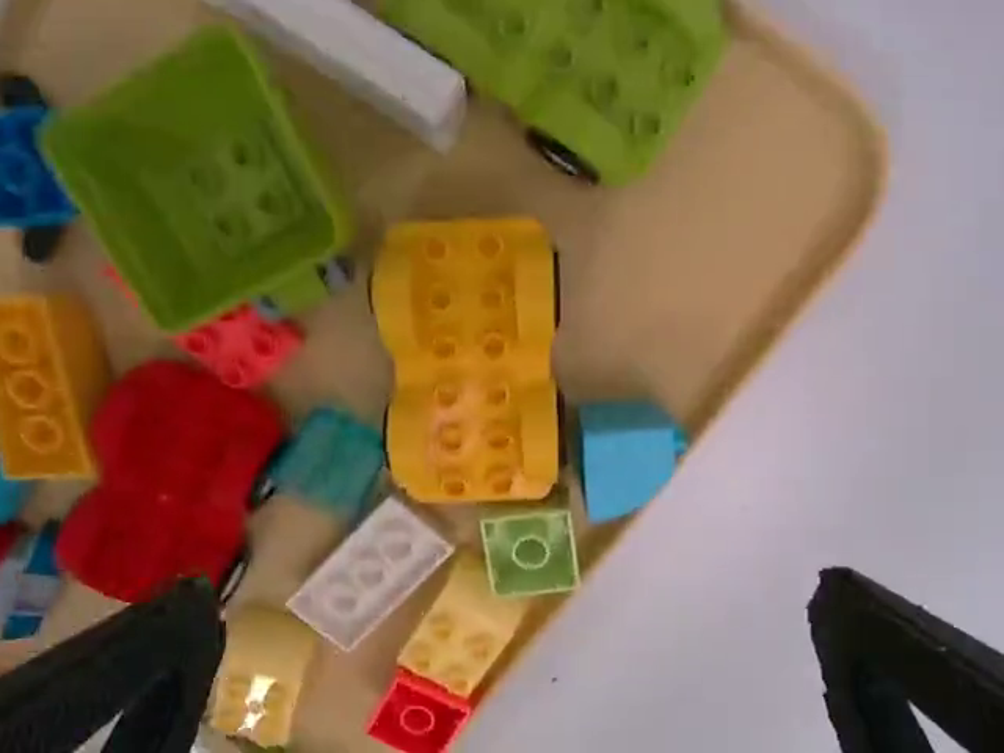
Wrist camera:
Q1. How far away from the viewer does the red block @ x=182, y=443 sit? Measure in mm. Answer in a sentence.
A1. The red block @ x=182, y=443 appears at a camera distance of 218 mm.

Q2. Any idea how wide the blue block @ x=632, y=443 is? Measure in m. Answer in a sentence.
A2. From the image, the width of the blue block @ x=632, y=443 is estimated at 0.032 m.

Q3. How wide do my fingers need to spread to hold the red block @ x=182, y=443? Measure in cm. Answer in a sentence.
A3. The estimated width of the red block @ x=182, y=443 is 5.7 cm.

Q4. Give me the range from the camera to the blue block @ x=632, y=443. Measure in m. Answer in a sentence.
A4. Seen from the camera, the blue block @ x=632, y=443 lies at a depth of 0.202 m.

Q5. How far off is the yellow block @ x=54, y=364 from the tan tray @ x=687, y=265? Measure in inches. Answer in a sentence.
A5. The straight-line distance between the tan tray @ x=687, y=265 and the yellow block @ x=54, y=364 is 8.9 in.

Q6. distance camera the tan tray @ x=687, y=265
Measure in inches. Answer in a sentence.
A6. The camera sees the tan tray @ x=687, y=265 at a depth of 8.6 in.

